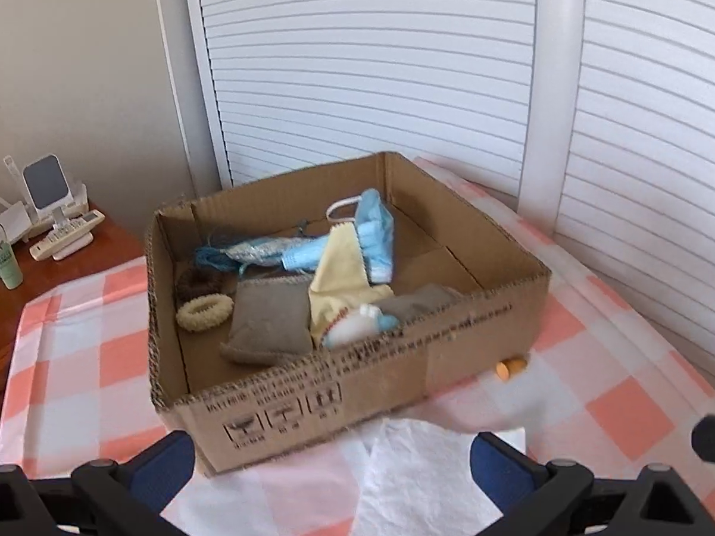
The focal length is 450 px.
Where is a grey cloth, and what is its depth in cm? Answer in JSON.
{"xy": [269, 332], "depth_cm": 30.0}
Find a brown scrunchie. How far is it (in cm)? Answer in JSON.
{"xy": [200, 282], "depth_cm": 37.3}
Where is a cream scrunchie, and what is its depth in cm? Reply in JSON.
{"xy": [210, 311], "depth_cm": 32.2}
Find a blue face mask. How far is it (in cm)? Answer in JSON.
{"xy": [372, 220], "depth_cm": 32.6}
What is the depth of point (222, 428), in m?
0.229
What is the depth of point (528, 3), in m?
0.339
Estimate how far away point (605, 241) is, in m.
0.408
